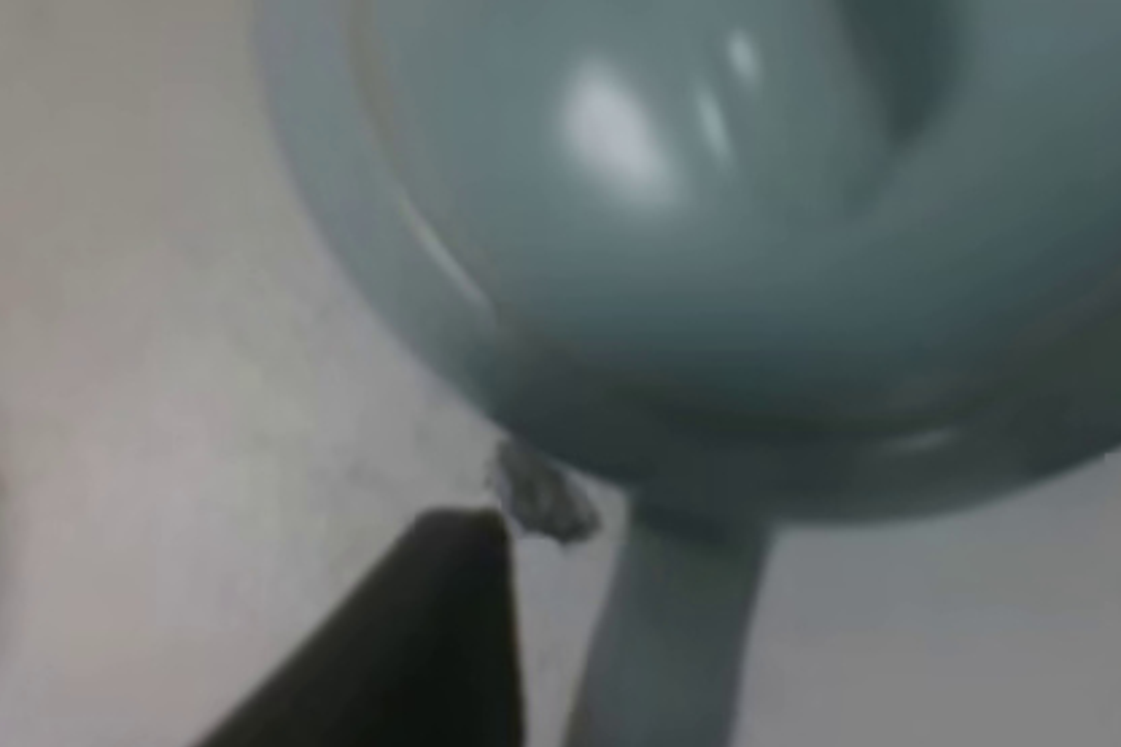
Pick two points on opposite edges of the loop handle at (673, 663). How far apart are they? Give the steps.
True size: about 1.6 cm
Opposite edges: (589, 647), (743, 677)
Size in the image = sqrt((743 - 589)^2 + (677 - 647)^2) = 157 px
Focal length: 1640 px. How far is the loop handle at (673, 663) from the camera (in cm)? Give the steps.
Depth = focal length * true size / size in the image = 1640 * 1.6 / 157 = 16.7 cm
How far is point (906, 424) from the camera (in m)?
0.164
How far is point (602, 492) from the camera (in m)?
0.171
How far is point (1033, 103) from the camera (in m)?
0.157
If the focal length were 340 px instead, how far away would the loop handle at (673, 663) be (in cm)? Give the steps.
Depth = focal length * true size / size in the image = 340 * 1.6 / 157 = 3.5 cm
